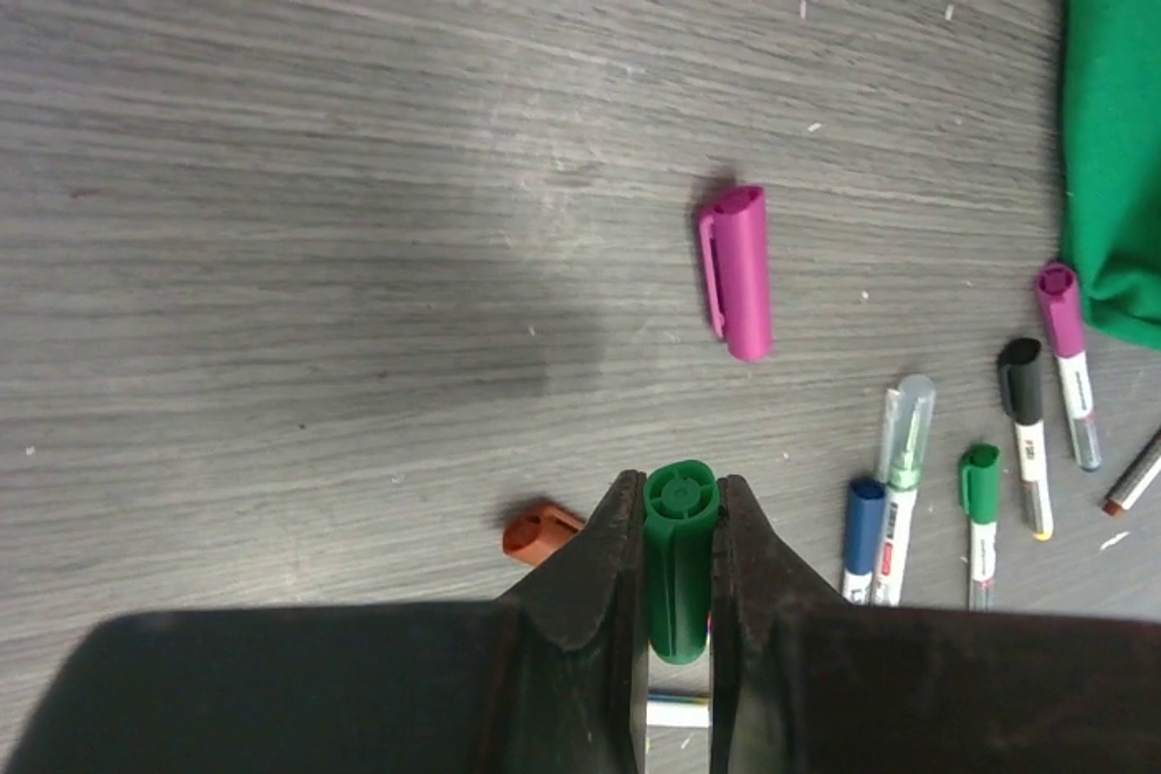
What would the purple cap @ (731, 215) measure tip to tip? No need to be exact. Use a full sentence.
Judging from the image, the purple cap @ (731, 215) is about 40 mm long.
Could you tell me the width of the purple cap @ (731, 215)? No need to be exact. Use a full sentence.
For the purple cap @ (731, 215), the width is 14 mm.
How far is the purple cap @ (731, 215) from me, looking through this camera? No need to be exact. Use a full sentence.
The purple cap @ (731, 215) sits 148 mm from the camera.
Does the green cap @ (981, 480) or the magenta-capped pen @ (1059, 290) sit farther from the camera? Use a full sentence.
Measured from the camera, the farther of the green cap @ (981, 480) and the magenta-capped pen @ (1059, 290) is the green cap.
